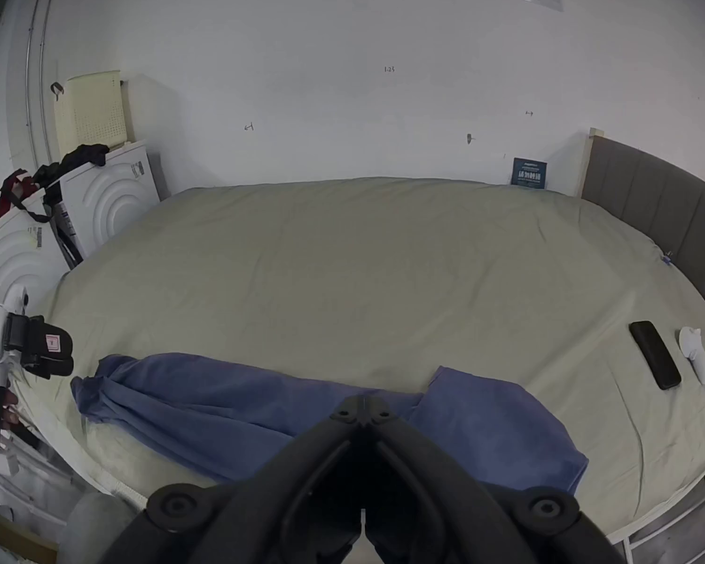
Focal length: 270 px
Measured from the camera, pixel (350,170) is 111.8 cm away.
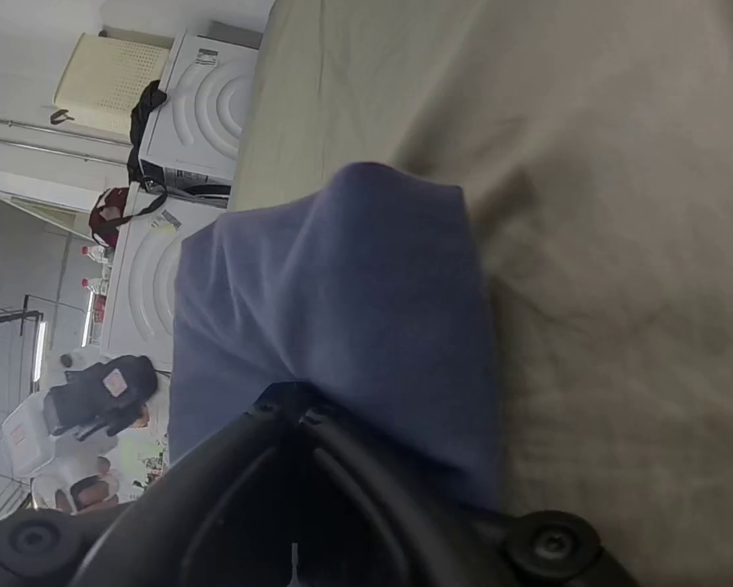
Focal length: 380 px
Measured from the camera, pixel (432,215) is 8.8 cm away.
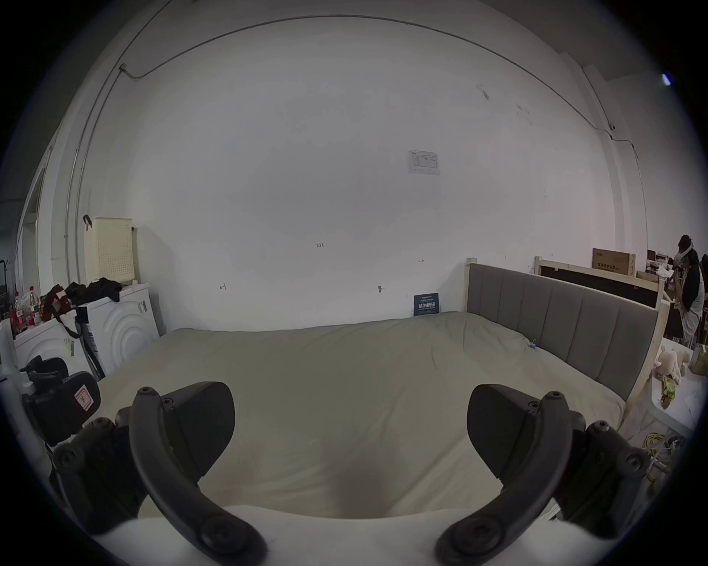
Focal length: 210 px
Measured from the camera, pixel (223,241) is 110.4 cm away.
